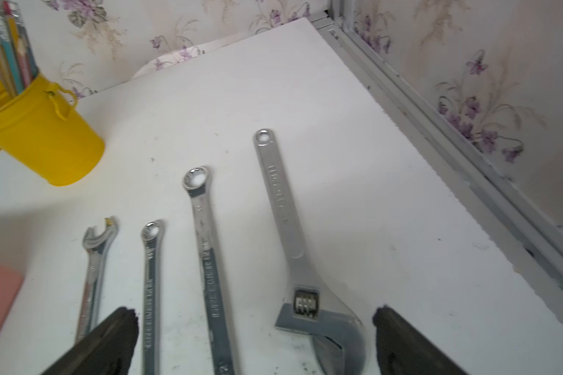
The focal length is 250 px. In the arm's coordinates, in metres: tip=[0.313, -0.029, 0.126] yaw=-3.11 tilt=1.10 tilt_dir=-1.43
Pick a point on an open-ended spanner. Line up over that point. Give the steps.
Open-ended spanner: at (314, 313)
Going straight down, the gripper lands at: (281, 347)
Gap right in the picture ≈ 0.029 m
Gap up in the picture ≈ 0.020 m
Picture right, in the arm's axes = (cos(yaw), sin(yaw)) = (cos(-3.11), sin(-3.11)) = (-1.000, -0.032)
Picture up, in the arm's axes = (-sin(yaw), cos(yaw)) = (0.032, -1.000)
Move = gap right × picture right + gap up × picture up = 0.029 × (-1.000, -0.032) + 0.020 × (0.032, -1.000) = (-0.028, -0.021) m
Goal = tip + move = (0.313, -0.029) + (-0.028, -0.021) = (0.285, -0.050) m
Length of the move = √((-0.028)² + (-0.021)²) = 0.035 m
Lined up before the move (within 0.02 m)? 0.035 ≥ 0.02, so no
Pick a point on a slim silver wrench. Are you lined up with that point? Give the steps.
Slim silver wrench: at (196, 179)
Going straight down, the gripper lands at: (281, 347)
Gap right in the picture ≈ -0.090 m
Gap up in the picture ≈ 0.163 m
Picture right, in the arm's axes = (cos(yaw), sin(yaw)) = (cos(-3.11), sin(-3.11)) = (-1.000, -0.032)
Picture up, in the arm's axes = (-sin(yaw), cos(yaw)) = (0.032, -1.000)
Move = gap right × picture right + gap up × picture up = -0.090 × (-1.000, -0.032) + 0.163 × (0.032, -1.000) = (0.095, -0.160) m
Goal = tip + move = (0.313, -0.029) + (0.095, -0.160) = (0.408, -0.189) m
Length of the move = √(0.095² + (-0.160)²) = 0.186 m
Lined up (within 0.02 m)? 0.186 ≥ 0.02, so no
